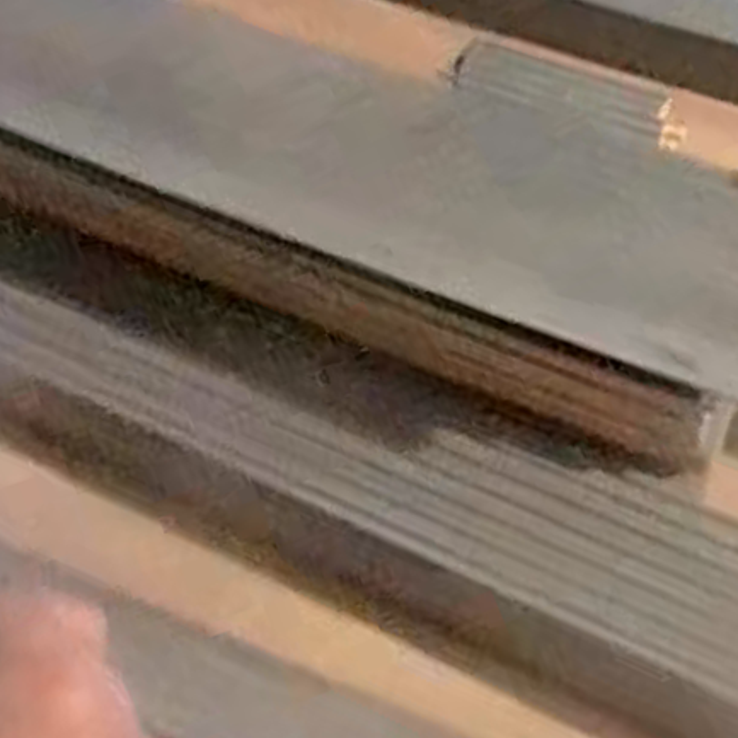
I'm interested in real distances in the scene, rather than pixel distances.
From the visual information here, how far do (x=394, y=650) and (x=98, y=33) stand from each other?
0.415m

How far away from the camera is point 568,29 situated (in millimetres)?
1097

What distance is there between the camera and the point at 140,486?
0.723 meters

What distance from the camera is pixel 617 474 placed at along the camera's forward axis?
699mm

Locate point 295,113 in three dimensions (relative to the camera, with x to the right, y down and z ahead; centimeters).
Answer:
(-4.7, -16.2, 75.9)

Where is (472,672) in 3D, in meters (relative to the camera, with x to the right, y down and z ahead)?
(0.054, 0.158, 0.681)

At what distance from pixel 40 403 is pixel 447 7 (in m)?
0.585

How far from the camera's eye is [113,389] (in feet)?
2.404

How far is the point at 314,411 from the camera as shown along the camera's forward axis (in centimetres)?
71.9

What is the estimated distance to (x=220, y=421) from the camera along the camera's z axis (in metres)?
0.720

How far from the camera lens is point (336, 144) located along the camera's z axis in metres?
0.746

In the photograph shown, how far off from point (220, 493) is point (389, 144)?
0.232 metres

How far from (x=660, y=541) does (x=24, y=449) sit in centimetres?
37.1

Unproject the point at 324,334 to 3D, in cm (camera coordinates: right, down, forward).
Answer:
(-2.7, -2.1, 73.3)

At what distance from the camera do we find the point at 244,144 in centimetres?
74.4

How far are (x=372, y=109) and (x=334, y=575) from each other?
282 mm

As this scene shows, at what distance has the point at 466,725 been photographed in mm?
674

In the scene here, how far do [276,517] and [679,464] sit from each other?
0.224m
